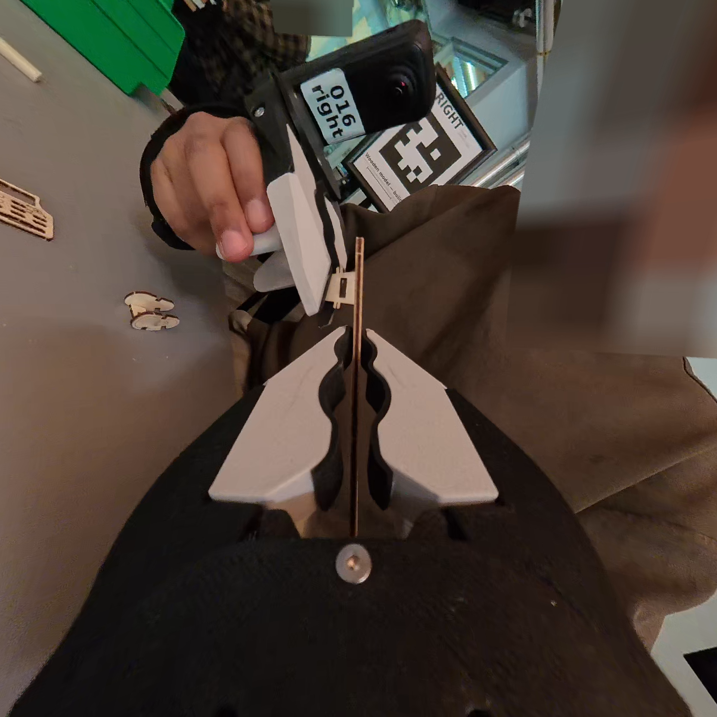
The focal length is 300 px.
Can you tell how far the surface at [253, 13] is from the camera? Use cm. 136.3 cm
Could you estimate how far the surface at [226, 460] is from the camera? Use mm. 72 mm
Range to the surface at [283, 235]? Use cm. 13.6 cm
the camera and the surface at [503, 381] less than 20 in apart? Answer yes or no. yes
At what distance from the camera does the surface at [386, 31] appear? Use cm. 17.2 cm
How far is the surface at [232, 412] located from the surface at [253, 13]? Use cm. 208.0 cm
